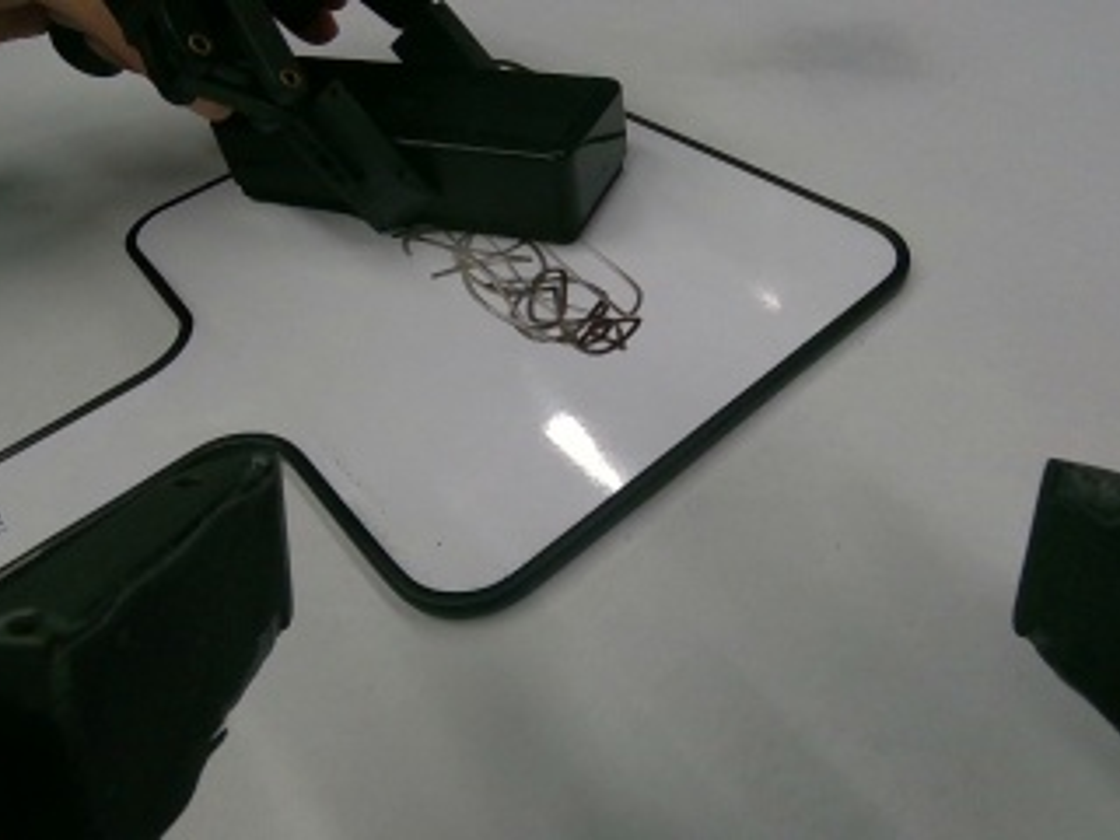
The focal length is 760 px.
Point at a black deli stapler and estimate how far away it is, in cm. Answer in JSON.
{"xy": [446, 141], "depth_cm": 21.2}
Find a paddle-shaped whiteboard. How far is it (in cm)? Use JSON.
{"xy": [477, 442], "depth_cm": 17.8}
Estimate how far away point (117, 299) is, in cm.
23.7
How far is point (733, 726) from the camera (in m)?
0.13
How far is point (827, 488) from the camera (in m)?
0.16
